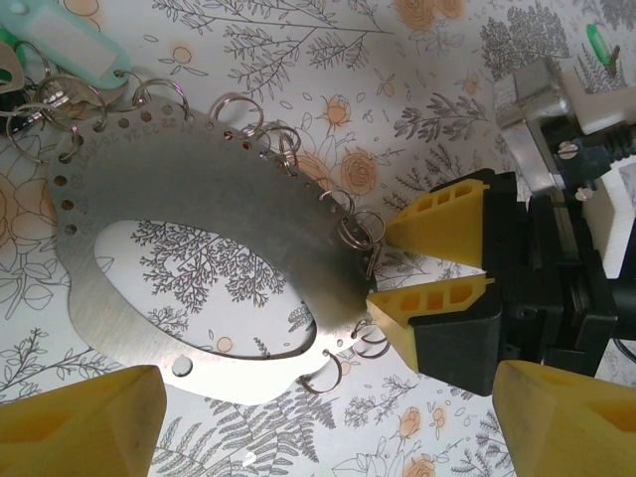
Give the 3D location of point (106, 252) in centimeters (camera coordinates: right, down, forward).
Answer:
(-9.0, 0.6, 16.2)

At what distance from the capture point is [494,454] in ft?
0.95

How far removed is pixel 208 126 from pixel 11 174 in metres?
0.08

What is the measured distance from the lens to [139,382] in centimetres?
8.2

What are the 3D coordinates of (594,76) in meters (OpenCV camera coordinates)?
(0.305, -0.182, 0.427)

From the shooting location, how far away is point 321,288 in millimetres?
211

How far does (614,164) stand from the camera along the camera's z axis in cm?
13.1

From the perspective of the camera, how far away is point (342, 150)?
23.2cm

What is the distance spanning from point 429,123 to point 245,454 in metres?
0.24

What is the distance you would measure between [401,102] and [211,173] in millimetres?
145

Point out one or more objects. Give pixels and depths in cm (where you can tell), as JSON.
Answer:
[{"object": "keyring", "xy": [209, 214]}, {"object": "mint-green tag", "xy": [75, 45], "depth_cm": 16.0}]

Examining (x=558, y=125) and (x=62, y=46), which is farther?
(x=62, y=46)

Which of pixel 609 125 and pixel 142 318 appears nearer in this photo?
pixel 609 125

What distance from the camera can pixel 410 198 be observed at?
0.26 metres

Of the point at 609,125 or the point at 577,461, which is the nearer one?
the point at 577,461

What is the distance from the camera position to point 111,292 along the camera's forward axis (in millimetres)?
161

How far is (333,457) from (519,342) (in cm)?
12.1

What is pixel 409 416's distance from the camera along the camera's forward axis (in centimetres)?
24.6
